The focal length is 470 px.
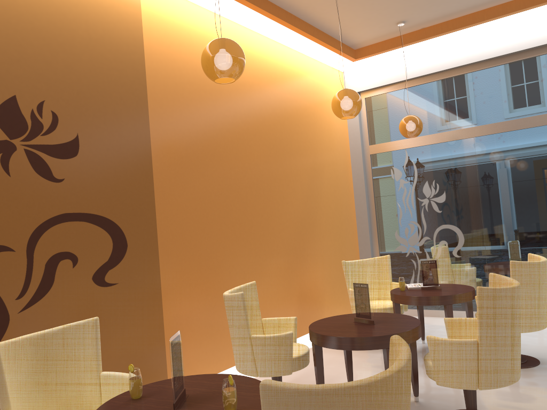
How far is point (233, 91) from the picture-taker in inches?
208

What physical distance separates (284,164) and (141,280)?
2.60m

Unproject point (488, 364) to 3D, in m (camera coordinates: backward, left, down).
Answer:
(-3.02, -1.37, 1.02)

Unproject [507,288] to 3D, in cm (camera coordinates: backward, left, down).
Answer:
(-304, -150, 53)

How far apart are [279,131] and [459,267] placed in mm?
3197

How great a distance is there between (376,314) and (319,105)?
146 inches

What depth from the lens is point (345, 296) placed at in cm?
698

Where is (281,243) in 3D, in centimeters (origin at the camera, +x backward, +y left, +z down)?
(-577, -9, 47)

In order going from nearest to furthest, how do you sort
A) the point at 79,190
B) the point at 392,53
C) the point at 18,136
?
1. the point at 18,136
2. the point at 79,190
3. the point at 392,53

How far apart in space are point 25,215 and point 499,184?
566 centimetres

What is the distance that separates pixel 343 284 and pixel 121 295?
3839mm

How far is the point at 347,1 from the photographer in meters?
5.43

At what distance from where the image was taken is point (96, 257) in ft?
12.2

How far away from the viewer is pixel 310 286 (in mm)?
6211

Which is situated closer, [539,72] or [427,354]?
[427,354]

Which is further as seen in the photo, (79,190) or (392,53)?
(392,53)

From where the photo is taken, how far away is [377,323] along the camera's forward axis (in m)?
3.73

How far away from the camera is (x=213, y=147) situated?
4.95m

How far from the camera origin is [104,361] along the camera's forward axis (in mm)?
3695

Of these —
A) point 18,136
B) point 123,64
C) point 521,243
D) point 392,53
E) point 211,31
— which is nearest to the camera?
point 18,136

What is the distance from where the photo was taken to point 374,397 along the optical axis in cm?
153

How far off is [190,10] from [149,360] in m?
3.43

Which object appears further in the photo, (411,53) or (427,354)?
(411,53)
